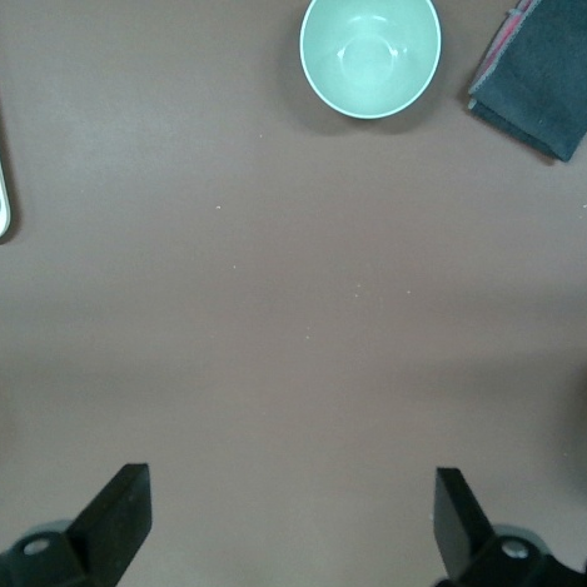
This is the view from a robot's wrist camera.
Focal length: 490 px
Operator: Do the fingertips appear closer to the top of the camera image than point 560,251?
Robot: No
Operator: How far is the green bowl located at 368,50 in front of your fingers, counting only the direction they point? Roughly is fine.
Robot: 317mm
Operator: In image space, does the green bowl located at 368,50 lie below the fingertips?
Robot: No
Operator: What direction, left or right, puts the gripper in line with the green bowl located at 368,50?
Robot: Right
